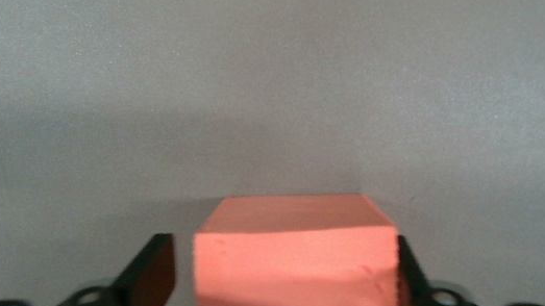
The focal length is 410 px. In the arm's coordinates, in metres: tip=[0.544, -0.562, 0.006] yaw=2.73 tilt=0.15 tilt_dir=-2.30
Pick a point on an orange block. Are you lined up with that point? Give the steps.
Orange block: pixel (295, 281)
Where the gripper would land: (279, 262)
Error right in the picture ~ 0.006 m
Error up in the picture ~ 0.011 m, ignoring height (the point only appears below the landing spot because of the viewpoint)
Picture right, in the arm's axes = (cos(yaw), sin(yaw)) = (cos(2.73), sin(2.73)) = (-0.916, 0.400)
Picture up, in the arm's axes = (-sin(yaw), cos(yaw)) = (-0.400, -0.916)
Move = error right * picture right + error up * picture up = 0.006 * (-0.916, 0.400) + 0.011 * (-0.400, -0.916) = (-0.010, -0.008) m
New position = tip + move = (0.544, -0.562) + (-0.010, -0.008) = (0.534, -0.570) m
Length of the move = sqrt((-0.010)**2 + (-0.008)**2) = 0.013 m
Lined up (within 0.02 m)? 0.013 < 0.02, so yes
